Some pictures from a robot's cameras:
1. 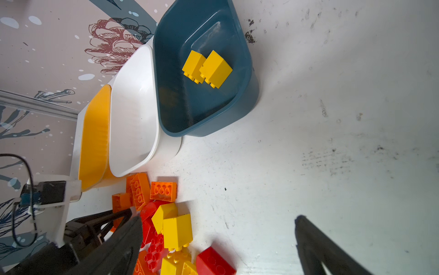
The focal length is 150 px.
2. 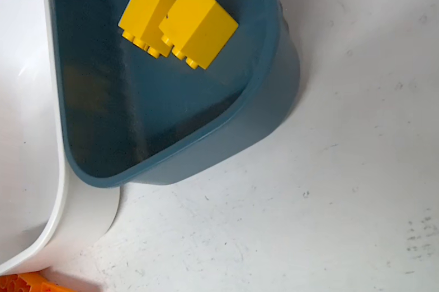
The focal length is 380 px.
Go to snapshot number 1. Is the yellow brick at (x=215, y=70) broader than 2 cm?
yes
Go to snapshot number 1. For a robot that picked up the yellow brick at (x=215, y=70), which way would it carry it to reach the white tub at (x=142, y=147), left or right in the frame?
left
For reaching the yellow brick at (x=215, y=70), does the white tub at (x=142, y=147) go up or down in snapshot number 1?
up
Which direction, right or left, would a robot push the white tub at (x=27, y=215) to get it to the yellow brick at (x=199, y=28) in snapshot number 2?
right
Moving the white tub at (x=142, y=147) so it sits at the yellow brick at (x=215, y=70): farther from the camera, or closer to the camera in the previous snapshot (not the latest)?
closer
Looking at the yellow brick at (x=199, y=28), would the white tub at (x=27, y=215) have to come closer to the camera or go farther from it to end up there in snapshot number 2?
closer
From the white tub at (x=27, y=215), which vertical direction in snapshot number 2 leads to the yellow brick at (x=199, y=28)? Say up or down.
up
